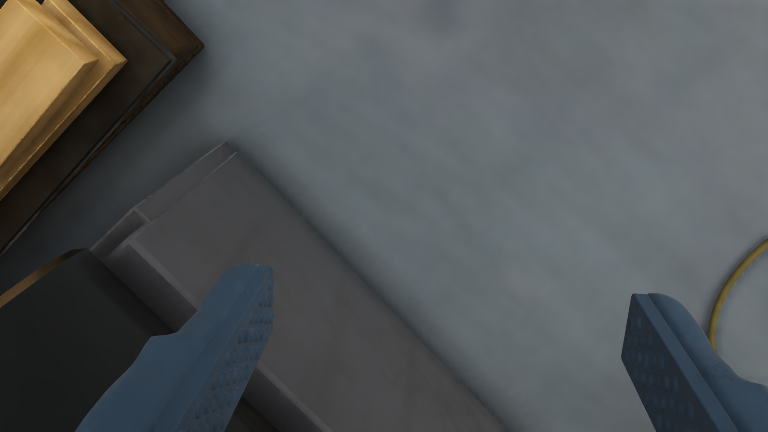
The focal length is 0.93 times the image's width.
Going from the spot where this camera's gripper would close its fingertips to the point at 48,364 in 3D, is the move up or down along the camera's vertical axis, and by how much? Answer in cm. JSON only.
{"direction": "down", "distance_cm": 5.9}

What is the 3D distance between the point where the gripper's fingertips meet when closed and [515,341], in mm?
704

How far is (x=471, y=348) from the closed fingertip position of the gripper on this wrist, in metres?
0.704

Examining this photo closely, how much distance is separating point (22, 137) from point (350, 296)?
34.6cm

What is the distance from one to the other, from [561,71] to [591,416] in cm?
41.7

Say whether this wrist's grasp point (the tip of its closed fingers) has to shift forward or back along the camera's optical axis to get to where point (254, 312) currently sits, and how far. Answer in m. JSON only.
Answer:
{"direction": "back", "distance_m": 0.020}

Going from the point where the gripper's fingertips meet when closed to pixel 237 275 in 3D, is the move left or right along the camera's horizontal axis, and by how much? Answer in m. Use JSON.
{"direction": "left", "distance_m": 0.047}

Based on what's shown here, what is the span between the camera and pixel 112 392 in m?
0.112

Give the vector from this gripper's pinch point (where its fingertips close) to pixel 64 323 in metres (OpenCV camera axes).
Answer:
(-0.202, 0.041, 0.254)

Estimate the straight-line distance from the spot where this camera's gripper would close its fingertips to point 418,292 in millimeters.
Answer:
672

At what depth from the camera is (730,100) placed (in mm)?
742

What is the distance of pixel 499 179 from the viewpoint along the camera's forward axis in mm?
786

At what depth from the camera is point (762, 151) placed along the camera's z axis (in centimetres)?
75.5

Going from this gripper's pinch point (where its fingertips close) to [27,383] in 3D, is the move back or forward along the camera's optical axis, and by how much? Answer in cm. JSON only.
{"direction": "forward", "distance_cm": 20.5}

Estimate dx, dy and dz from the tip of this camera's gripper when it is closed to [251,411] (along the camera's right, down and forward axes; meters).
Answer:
(-0.113, 0.124, 0.368)

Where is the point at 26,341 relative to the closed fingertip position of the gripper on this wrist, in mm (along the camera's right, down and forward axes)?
(-209, 46, 223)

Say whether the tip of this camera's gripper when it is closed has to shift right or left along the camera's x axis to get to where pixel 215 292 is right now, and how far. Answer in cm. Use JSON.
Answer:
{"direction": "left", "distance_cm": 5.0}

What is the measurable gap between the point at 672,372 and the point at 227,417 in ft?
0.269

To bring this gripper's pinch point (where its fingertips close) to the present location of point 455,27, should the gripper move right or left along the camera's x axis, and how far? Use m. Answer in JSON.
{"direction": "right", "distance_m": 0.059}

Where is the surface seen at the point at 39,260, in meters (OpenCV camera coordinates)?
(-0.413, 0.053, 0.858)
